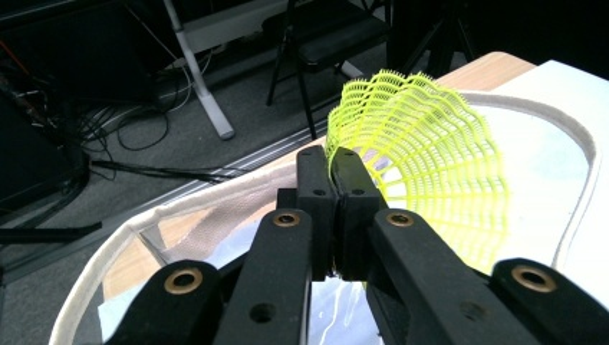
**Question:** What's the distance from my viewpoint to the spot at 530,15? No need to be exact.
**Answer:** 1.15 m

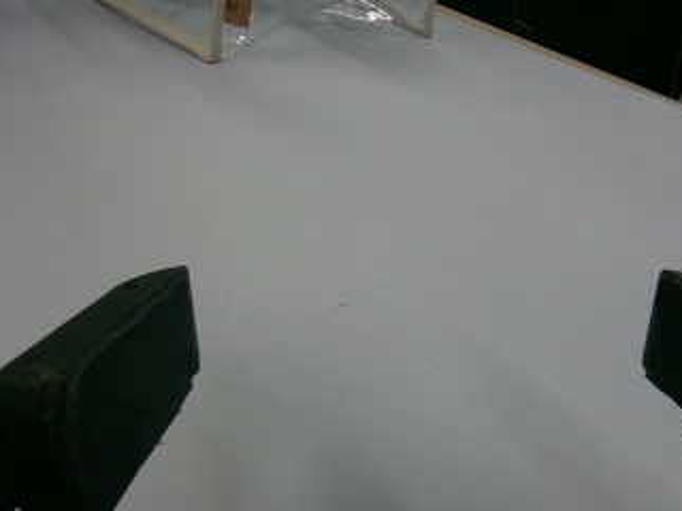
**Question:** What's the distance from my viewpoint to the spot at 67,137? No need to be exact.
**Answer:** 0.25 m

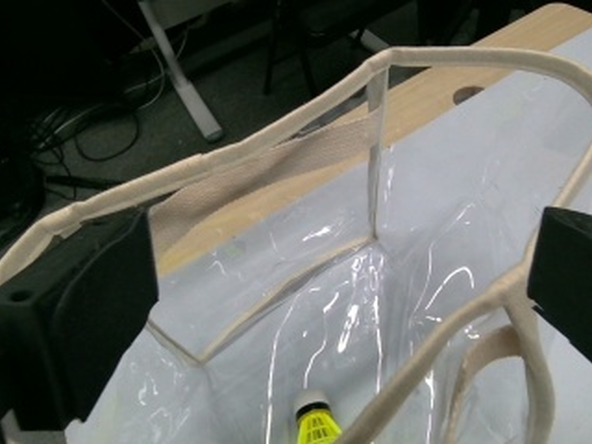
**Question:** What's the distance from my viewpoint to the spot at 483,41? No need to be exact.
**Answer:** 0.56 m

